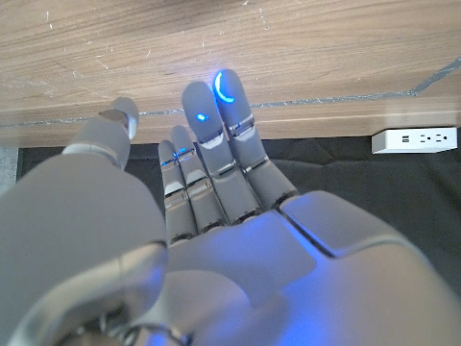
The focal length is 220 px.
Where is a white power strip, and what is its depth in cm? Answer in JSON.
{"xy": [434, 139], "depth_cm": 49.0}
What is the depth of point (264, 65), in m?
0.273
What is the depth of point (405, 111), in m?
0.410
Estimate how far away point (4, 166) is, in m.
0.870
